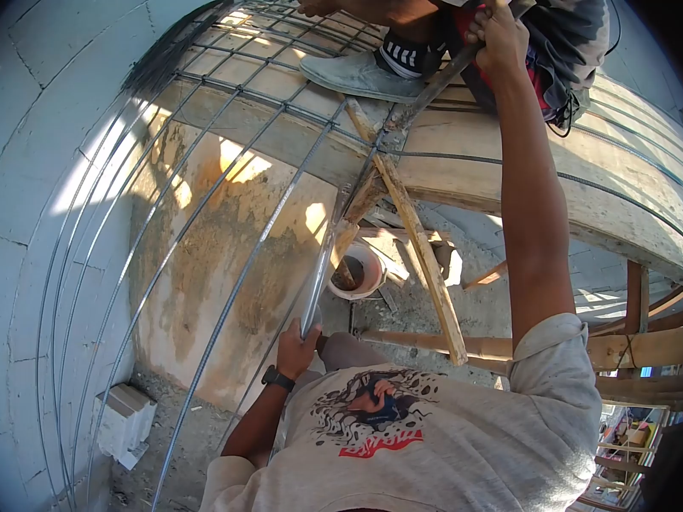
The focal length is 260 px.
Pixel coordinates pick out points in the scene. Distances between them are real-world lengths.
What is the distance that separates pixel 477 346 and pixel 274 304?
63.2cm

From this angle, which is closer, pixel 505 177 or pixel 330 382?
pixel 505 177

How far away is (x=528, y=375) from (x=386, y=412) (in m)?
0.191

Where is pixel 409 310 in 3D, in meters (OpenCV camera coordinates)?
(0.419, 0.330, 1.561)

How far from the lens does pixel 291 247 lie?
73.8 centimetres

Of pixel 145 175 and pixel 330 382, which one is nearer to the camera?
pixel 330 382

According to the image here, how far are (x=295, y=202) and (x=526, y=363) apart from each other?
625mm

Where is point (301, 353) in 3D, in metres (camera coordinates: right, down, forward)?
(-0.080, 0.198, 0.501)

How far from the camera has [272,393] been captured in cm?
43.7

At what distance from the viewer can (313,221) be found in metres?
0.699

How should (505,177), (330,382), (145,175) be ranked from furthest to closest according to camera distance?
(145,175)
(330,382)
(505,177)

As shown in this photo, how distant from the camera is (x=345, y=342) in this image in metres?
0.881

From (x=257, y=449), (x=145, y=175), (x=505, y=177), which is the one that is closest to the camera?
(x=505, y=177)

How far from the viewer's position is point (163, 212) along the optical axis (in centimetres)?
69.1

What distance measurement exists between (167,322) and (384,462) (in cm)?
103.1

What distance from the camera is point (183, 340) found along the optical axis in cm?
93.3

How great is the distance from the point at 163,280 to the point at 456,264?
1.508 meters

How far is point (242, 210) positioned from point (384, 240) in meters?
1.075

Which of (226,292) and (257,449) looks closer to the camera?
(257,449)

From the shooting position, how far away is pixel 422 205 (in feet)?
5.568

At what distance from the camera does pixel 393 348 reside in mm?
1470

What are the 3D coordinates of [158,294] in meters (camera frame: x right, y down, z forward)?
(-0.699, 0.149, 0.823)

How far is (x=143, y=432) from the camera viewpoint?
89.4cm
